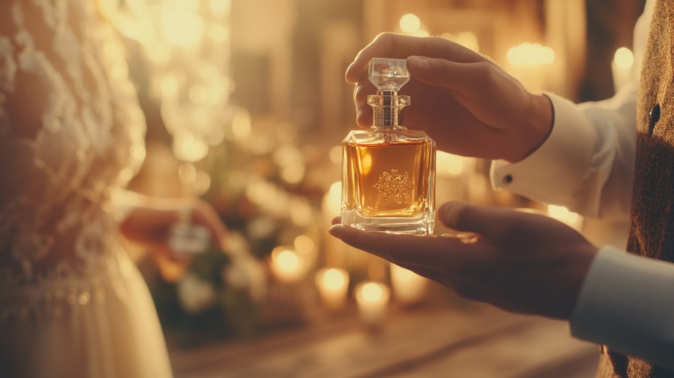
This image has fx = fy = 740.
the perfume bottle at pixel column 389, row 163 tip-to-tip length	0.12 m
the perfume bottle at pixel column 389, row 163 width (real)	0.06 m
